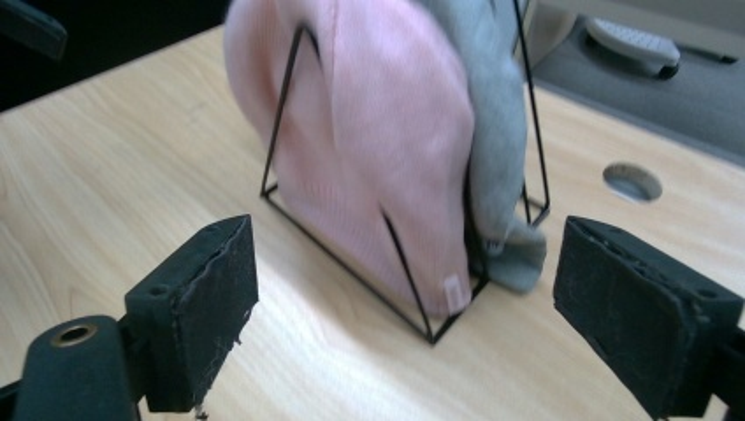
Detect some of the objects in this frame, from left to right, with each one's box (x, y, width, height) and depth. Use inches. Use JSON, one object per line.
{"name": "pink cloth", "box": [225, 0, 249, 316], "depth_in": 6.4}
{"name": "black wire rack", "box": [260, 0, 290, 346], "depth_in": 12.7}
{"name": "gray cloth", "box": [416, 0, 130, 293], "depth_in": 7.3}

